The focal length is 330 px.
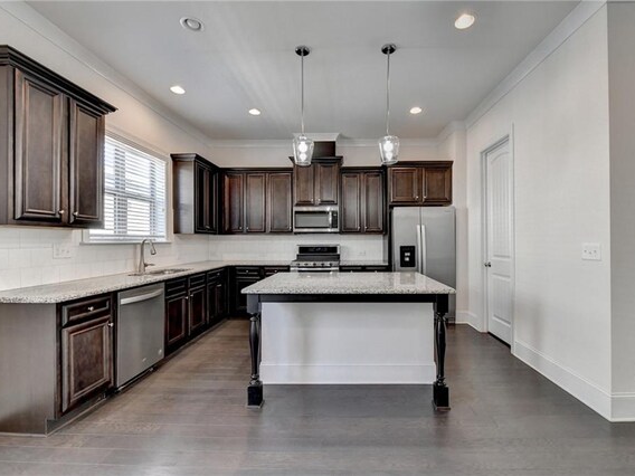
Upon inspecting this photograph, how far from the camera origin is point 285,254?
584 centimetres

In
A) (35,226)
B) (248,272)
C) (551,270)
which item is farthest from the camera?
(248,272)

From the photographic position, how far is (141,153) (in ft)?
13.1

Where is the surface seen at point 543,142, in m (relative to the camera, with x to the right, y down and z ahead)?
(2.05, -0.86, 2.88)

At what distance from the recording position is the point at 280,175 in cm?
547

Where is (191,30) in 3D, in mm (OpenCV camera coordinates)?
(-1035, -1714, 2754)

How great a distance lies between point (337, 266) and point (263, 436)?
10.3 ft

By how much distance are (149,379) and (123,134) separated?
252cm

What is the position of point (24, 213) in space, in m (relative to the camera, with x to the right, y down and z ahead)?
(-1.91, -0.16, 2.22)

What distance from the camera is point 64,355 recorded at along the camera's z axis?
2237 mm

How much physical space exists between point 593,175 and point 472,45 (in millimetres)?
1520

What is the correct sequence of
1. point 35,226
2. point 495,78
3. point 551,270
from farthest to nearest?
point 495,78 → point 551,270 → point 35,226

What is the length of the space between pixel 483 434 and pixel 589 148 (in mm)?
2155

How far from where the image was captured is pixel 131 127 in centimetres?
376

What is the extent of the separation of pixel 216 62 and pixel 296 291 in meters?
2.39

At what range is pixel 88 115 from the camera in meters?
2.73

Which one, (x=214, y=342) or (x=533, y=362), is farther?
(x=214, y=342)

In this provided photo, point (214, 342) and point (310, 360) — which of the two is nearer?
point (310, 360)

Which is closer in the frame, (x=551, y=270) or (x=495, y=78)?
(x=551, y=270)

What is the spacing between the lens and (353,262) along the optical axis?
538 centimetres

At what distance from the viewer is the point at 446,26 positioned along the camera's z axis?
2619 mm

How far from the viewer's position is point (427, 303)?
278cm

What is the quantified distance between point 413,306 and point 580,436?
1331mm
